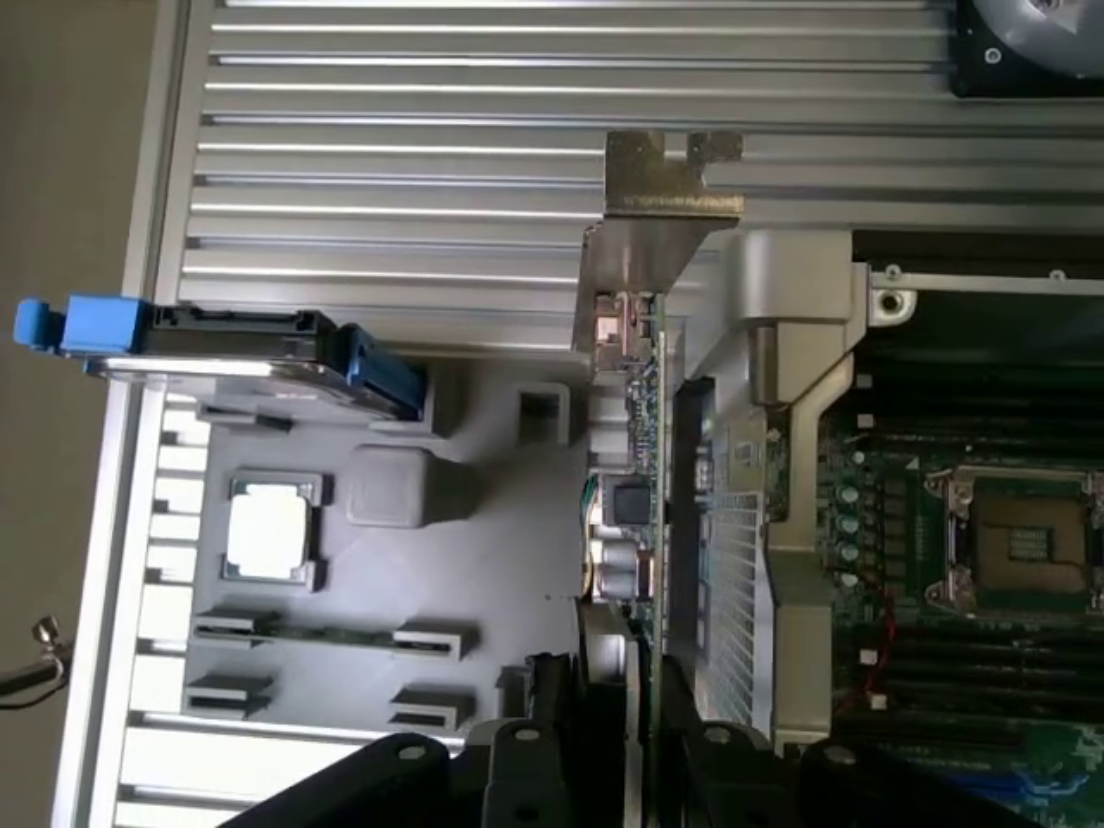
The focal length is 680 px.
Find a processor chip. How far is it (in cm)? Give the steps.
Position in the image: (1028, 547)
Endpoints: (977, 542), (1085, 542)
Span in the image = 1085 - 977 = 108 px
Real span: about 5.3 cm
Depth = focal length * real span / span in the image = 680 * 5.3 / 108 = 33.4 cm
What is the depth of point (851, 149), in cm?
39.3
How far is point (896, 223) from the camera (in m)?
0.386
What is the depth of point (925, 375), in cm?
35.2
